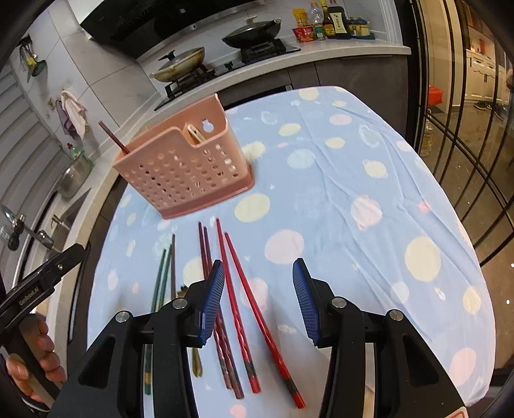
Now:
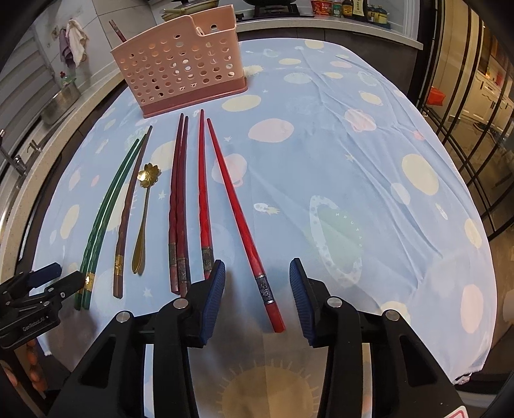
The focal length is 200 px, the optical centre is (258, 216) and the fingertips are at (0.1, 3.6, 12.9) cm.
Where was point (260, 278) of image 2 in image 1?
[287, 380]
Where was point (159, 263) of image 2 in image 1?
[213, 370]
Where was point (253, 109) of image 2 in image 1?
[264, 217]
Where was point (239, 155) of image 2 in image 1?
[260, 279]
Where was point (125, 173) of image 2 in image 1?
[163, 287]
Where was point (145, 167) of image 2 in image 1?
[181, 289]
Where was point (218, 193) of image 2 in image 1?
[248, 317]
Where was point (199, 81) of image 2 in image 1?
[207, 187]
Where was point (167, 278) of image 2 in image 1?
[222, 381]
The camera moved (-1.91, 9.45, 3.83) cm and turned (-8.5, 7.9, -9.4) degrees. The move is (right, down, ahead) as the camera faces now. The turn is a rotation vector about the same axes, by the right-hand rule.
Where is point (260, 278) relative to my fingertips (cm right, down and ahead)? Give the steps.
In image 1: (287, 380)
Lens distortion: too large to triangulate
Depth by eye ≈ 12.7 cm
Right of the camera ≈ 0.1 cm
Down from the camera ≈ 4.1 cm
From the fingertips = (right, down, depth) − fingertips = (0.1, 4.1, 12.7) − (0.1, 3.6, 12.9) = (0.0, 0.5, -0.2) cm
Between the fingers? yes
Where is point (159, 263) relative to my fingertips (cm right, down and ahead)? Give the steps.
In image 1: (213, 370)
Lens distortion: too large to triangulate
Depth by eye ≈ 14.5 cm
Right of the camera ≈ -8.1 cm
Down from the camera ≈ 3.9 cm
From the fingertips = (right, down, depth) − fingertips = (-8.1, 3.9, 14.5) − (0.1, 3.6, 12.9) = (-8.2, 0.3, 1.6) cm
Between the fingers? no
